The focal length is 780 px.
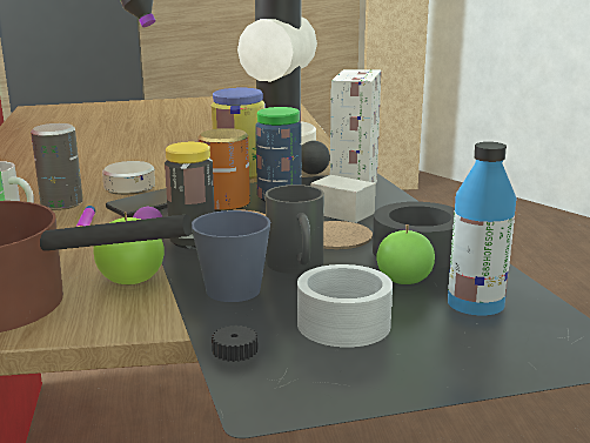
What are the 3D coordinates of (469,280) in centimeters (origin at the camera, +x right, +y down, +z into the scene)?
(18.0, 6.1, 82.9)

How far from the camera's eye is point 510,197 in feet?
2.643

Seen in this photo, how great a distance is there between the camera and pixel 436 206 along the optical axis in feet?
3.367

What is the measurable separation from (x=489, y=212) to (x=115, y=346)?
0.398 metres

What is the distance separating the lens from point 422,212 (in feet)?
3.375

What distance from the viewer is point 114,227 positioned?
785mm

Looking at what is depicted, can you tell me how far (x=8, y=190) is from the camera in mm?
1082

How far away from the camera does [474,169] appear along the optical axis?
2.663 feet

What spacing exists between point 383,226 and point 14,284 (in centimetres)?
43.7

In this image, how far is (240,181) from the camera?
3.776 ft

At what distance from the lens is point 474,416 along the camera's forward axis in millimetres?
2100

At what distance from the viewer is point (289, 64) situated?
1.408 meters

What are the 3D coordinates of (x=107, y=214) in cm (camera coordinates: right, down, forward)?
(-28.0, -1.1, 115.6)

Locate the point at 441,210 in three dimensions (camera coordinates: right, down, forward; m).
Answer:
(0.184, -0.013, 1.014)
